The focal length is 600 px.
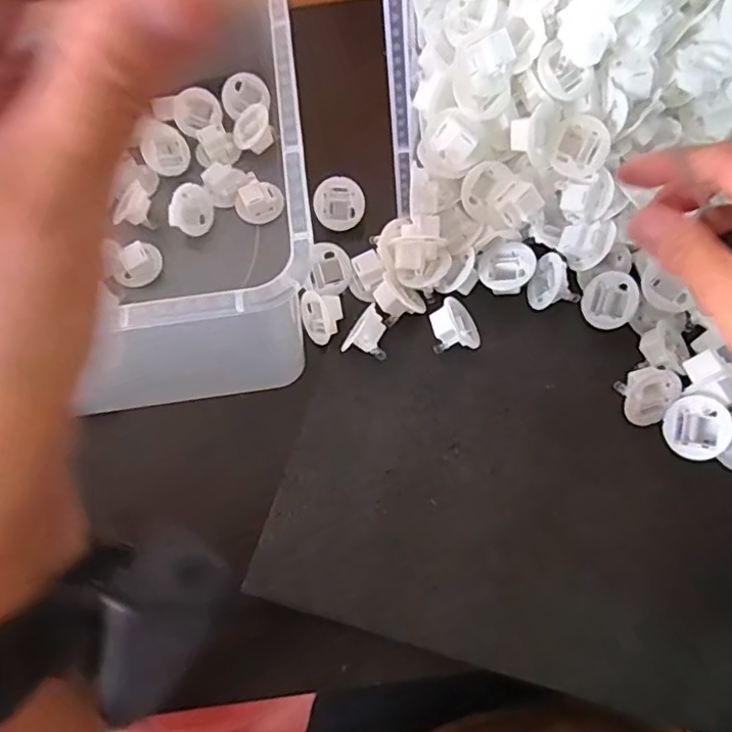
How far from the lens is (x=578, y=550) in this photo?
0.307m

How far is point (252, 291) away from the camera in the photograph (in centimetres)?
23.1

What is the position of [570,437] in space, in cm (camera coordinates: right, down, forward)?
(11.3, 3.9, 33.0)

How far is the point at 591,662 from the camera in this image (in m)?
0.284

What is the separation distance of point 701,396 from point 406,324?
0.166m

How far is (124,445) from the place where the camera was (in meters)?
0.348

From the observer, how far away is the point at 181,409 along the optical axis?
0.366 metres

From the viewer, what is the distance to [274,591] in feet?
0.993

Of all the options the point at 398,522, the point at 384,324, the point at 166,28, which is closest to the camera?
the point at 166,28

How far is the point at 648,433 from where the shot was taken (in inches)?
12.83

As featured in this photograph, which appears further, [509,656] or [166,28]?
[509,656]

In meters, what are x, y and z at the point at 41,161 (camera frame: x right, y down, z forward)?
(-0.061, -0.038, 0.116)

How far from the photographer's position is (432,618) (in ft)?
0.973

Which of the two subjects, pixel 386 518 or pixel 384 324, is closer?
pixel 386 518

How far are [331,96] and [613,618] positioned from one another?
0.404 meters

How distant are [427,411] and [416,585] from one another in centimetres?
9.6

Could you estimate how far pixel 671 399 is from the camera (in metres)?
0.325

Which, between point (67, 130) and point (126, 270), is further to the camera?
point (126, 270)

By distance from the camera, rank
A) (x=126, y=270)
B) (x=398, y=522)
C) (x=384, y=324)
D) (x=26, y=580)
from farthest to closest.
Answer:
(x=126, y=270) > (x=384, y=324) > (x=398, y=522) > (x=26, y=580)

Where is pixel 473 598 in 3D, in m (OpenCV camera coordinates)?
(0.054, 0.117, 0.300)

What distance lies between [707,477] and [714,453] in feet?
0.056

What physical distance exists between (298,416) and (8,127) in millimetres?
249

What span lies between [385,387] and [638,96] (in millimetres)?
214
